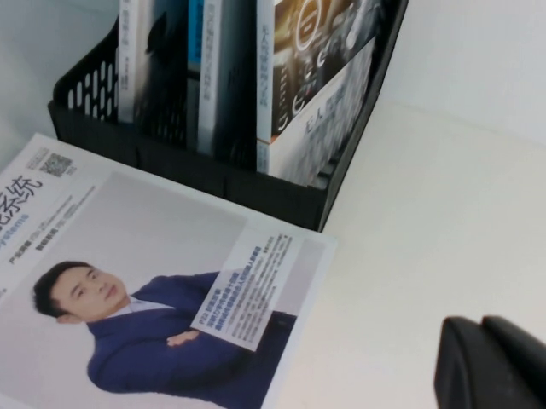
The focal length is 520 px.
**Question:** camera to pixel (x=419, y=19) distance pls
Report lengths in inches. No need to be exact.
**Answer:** ~21 in

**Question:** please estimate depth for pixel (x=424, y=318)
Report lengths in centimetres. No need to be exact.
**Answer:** ~44 cm

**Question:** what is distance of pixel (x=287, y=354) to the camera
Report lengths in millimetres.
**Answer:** ~364 mm

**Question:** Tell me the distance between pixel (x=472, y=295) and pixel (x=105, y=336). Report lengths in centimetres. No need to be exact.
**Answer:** ~31 cm

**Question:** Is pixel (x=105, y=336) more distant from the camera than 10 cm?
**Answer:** Yes

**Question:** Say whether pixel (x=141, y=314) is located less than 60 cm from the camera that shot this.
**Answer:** Yes

